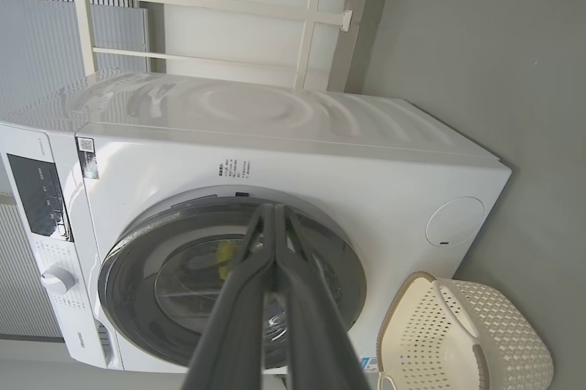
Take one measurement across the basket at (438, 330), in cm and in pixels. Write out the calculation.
Physical span: about 26.1 cm
Edges: (380, 330), (534, 330)
Span in the image = 534 - 380 = 154 px
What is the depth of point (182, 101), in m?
0.558
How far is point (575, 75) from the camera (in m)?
0.394
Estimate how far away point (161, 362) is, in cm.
63.4
